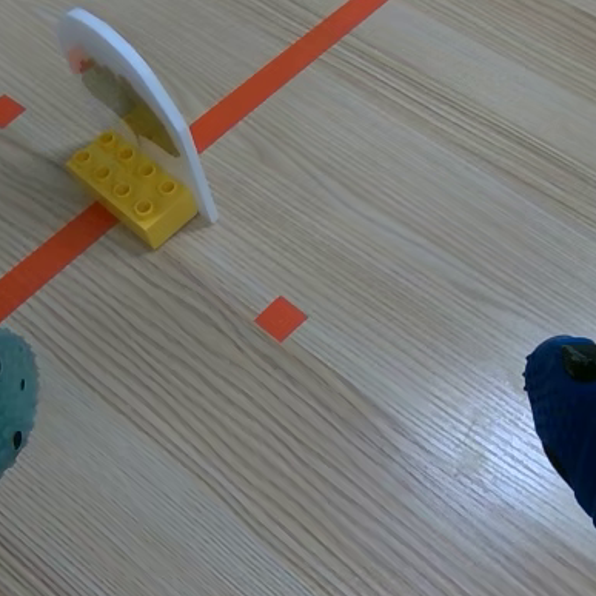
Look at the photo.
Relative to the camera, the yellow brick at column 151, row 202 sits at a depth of 12 inches.
